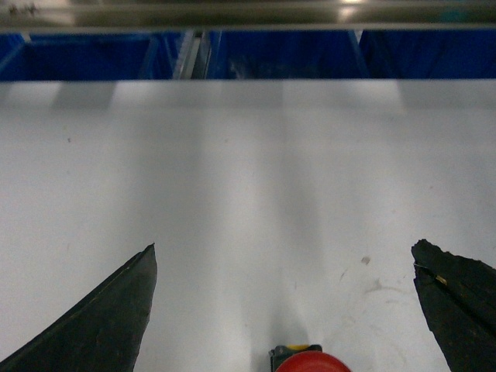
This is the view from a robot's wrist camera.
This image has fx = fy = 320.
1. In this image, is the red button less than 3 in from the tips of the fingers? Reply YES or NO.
YES
